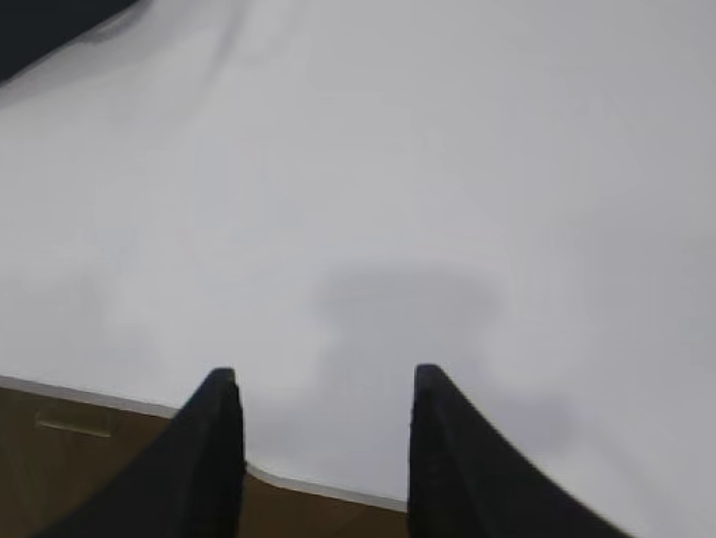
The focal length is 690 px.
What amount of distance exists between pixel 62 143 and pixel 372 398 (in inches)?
11.90

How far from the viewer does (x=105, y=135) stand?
511 mm

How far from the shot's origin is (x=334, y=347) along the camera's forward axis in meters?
0.410

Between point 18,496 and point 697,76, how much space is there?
1.193 metres

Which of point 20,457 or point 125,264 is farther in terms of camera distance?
point 20,457

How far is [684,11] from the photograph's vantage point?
0.651 metres

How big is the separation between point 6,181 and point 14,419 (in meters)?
0.947

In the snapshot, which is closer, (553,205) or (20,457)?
(553,205)

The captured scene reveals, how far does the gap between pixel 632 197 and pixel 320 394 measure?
272 millimetres

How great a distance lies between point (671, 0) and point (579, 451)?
48.0 cm

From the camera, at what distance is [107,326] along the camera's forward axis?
1.343 ft

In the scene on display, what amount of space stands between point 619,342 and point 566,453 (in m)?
0.085

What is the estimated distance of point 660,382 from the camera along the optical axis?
0.410 metres

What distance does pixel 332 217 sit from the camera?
47.4cm

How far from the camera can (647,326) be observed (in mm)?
434

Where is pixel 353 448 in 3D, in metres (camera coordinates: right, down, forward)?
(-0.003, 0.097, 0.372)

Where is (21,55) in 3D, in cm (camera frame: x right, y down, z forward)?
(-25.3, -16.1, 51.4)

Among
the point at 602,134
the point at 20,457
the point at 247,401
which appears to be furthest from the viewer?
the point at 20,457

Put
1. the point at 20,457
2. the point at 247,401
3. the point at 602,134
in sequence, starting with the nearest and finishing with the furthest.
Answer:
1. the point at 247,401
2. the point at 602,134
3. the point at 20,457

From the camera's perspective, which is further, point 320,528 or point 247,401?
point 320,528

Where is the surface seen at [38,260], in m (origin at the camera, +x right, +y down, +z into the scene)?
(-0.205, -0.005, 0.437)

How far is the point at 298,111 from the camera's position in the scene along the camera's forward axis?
540 millimetres

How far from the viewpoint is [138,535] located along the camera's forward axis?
71 mm
